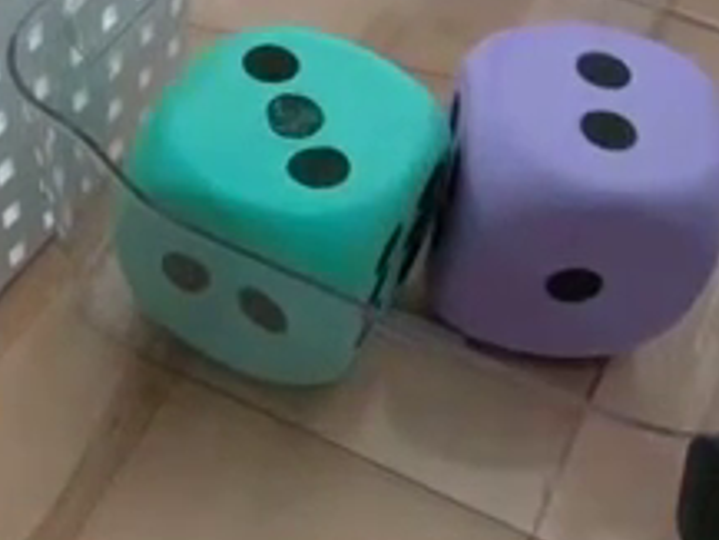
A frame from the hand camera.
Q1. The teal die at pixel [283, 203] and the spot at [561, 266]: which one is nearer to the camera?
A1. the teal die at pixel [283, 203]

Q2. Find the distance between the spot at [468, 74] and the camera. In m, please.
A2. around 0.342 metres

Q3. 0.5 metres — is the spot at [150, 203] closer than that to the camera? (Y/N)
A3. Y

